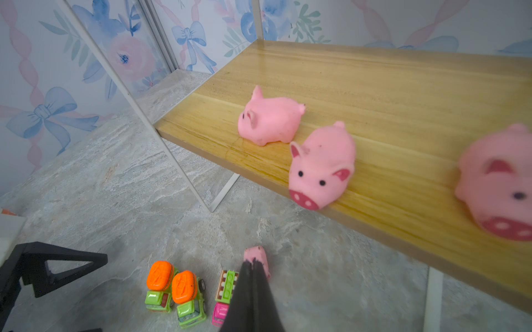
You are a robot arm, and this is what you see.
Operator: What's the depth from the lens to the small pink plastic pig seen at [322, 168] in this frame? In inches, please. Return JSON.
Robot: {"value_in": 3.6}
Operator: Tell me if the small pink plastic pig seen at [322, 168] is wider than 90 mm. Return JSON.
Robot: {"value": false}
